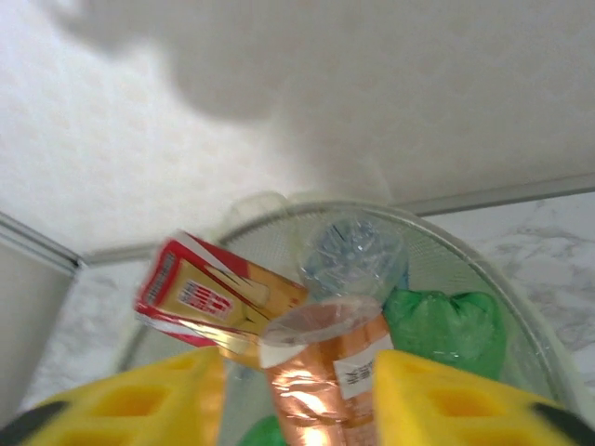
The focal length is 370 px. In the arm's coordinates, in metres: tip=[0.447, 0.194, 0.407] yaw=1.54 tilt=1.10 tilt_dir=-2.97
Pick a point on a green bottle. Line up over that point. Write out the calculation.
Green bottle: pixel (456, 330)
Where the gripper would land: (347, 401)
Gap right in the picture: about 0.042 m
Gap up in the picture: about 0.040 m
Picture right, in the arm's axes = (cos(yaw), sin(yaw)) = (cos(1.54), sin(1.54)) = (0.031, 1.000)
Picture up, in the arm's axes = (-sin(yaw), cos(yaw)) = (-1.000, 0.031)
Move = gap right * picture right + gap up * picture up = 0.042 * (0.031, 1.000) + 0.040 * (-1.000, 0.031) = (-0.039, 0.043) m
Goal = tip + move = (0.447, 0.194) + (-0.039, 0.043) = (0.408, 0.237) m
Distance to move = sqrt((-0.039)^2 + 0.043^2) = 0.058 m
Lined up before moving (within 0.02 m)? 0.058 >= 0.02, so no
